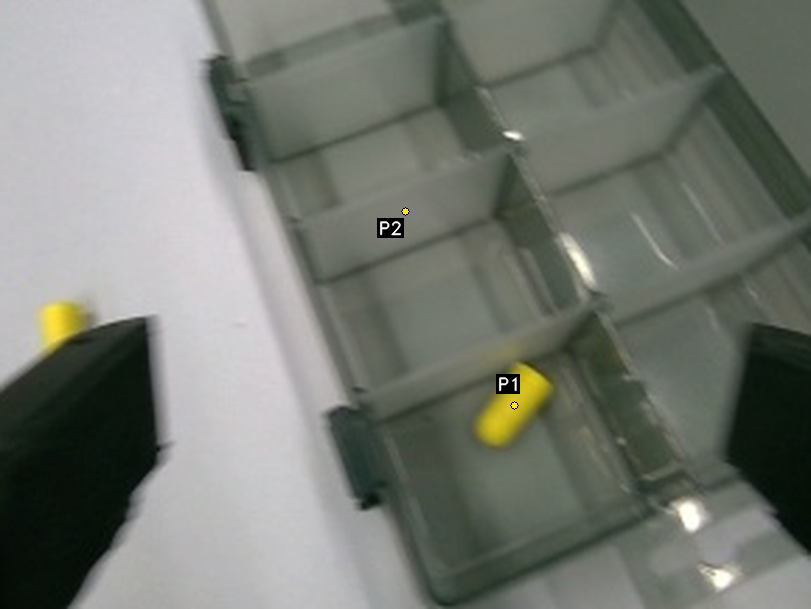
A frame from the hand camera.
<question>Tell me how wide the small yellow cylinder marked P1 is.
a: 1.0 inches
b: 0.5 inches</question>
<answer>b</answer>
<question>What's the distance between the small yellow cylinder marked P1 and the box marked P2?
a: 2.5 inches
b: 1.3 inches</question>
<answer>a</answer>
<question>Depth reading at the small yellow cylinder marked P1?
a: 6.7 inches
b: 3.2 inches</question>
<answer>a</answer>
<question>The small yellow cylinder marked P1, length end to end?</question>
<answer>1.0 inches.</answer>
